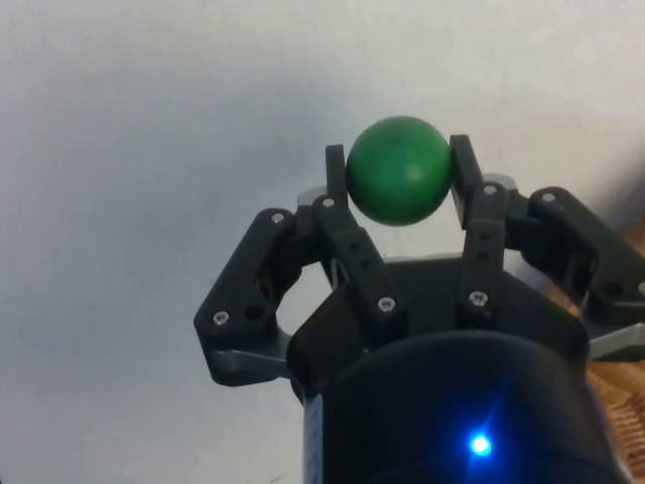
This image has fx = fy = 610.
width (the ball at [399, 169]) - 0.03 m
